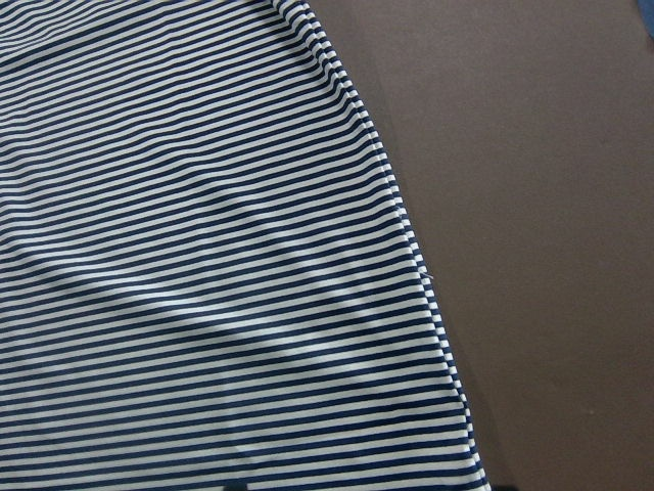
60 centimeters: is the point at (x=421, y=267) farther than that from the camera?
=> No
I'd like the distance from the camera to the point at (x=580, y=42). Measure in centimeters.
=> 24.5 centimeters
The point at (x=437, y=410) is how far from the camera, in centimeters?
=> 22.4 centimeters
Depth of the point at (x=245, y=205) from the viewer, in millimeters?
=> 269 millimeters
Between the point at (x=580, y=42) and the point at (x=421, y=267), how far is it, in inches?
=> 5.7 inches
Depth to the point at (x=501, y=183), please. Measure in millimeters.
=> 241 millimeters
